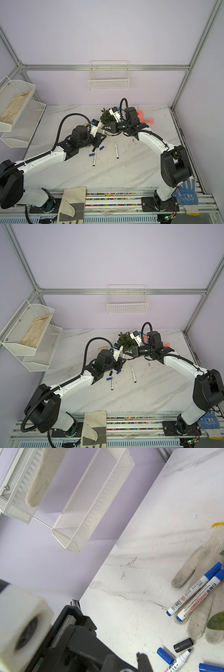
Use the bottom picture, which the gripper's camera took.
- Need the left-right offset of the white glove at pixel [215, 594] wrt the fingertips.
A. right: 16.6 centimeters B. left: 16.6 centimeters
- A. right: 16.6 centimeters
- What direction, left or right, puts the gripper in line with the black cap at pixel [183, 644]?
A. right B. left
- A. right
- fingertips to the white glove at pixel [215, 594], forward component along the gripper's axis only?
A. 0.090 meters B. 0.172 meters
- B. 0.172 meters
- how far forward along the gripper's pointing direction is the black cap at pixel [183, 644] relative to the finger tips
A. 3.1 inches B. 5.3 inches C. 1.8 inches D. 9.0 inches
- B. 5.3 inches
